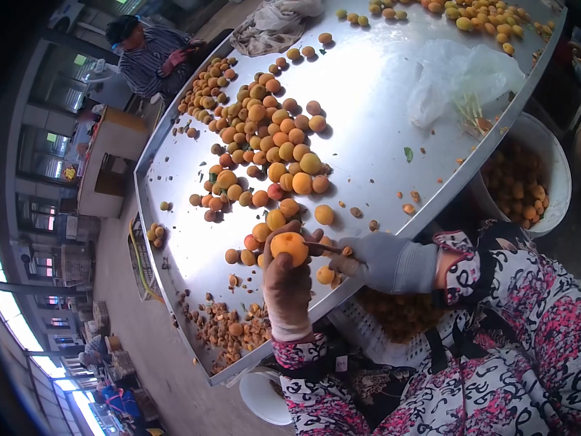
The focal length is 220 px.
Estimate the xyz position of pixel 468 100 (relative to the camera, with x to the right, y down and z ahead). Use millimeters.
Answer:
(345, -244, 292)

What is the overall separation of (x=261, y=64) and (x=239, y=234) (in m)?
0.569

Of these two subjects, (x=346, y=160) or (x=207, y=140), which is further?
(x=207, y=140)

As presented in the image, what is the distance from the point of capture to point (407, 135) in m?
0.371

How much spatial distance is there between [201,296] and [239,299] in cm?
16.8

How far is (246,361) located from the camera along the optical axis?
0.447 metres

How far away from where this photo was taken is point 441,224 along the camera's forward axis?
425mm

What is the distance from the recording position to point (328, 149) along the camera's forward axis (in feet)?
1.518

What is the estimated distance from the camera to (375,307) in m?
0.648

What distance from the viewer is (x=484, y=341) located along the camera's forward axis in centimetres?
22.6

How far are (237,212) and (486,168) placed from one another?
2.305 ft

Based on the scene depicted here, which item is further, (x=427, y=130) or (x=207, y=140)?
(x=207, y=140)

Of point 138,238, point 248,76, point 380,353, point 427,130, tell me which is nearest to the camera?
point 427,130

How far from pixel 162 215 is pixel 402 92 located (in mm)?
913

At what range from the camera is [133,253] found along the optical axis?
4.318 feet

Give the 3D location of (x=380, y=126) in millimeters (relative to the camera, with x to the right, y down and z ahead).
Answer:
(180, -190, 406)

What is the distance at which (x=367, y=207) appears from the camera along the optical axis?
1.313 feet

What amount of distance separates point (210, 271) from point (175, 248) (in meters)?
0.219

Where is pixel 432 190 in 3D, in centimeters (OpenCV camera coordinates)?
(25.4, -5.2, 34.1)

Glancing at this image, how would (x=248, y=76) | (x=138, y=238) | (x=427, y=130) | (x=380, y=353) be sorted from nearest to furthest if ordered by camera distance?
1. (x=427, y=130)
2. (x=380, y=353)
3. (x=248, y=76)
4. (x=138, y=238)

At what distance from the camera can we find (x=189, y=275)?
0.654 metres

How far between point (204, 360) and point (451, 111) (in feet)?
3.059
